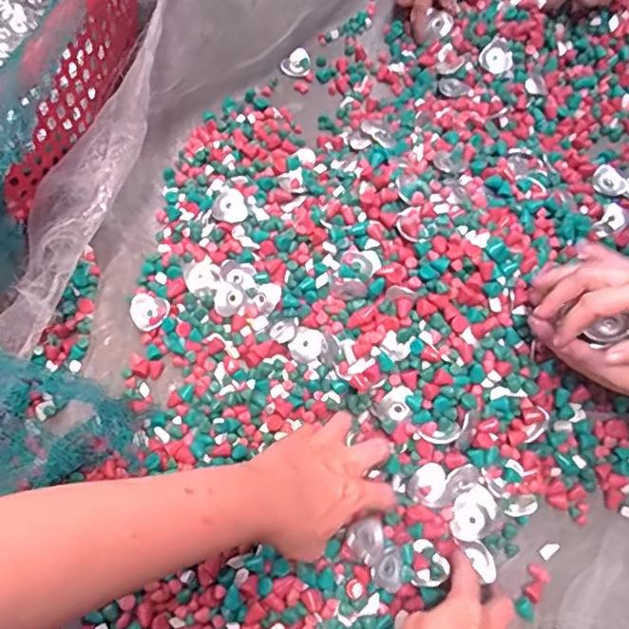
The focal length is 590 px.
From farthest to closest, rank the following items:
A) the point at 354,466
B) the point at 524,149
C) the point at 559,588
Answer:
the point at 524,149 > the point at 559,588 > the point at 354,466

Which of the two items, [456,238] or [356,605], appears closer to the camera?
[356,605]

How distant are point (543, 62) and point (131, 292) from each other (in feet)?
1.697

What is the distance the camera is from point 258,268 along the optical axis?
58.8 centimetres

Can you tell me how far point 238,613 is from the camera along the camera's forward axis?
1.491ft

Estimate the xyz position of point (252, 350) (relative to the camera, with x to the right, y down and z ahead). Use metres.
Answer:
(-0.059, 0.034, 0.567)

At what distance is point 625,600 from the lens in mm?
482

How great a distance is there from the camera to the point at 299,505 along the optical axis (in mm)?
406

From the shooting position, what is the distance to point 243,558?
0.468 metres

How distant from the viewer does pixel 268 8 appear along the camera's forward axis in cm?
59.5

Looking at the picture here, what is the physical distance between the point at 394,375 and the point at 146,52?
14.56 inches

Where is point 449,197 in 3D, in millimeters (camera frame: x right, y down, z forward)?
(130, -113, 571)

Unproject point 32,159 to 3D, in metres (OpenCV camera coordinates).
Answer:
(-0.270, -0.149, 0.570)

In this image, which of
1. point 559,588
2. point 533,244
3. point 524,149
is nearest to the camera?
point 559,588

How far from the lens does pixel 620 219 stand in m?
0.614

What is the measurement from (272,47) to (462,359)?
40.3 centimetres

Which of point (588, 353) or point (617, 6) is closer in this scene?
point (588, 353)

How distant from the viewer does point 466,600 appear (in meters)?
0.422

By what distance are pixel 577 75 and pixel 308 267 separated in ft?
1.295

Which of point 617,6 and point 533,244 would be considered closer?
point 533,244

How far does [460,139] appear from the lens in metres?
0.623

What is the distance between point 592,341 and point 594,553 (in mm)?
186

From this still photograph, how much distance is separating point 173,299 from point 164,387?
8.6 centimetres
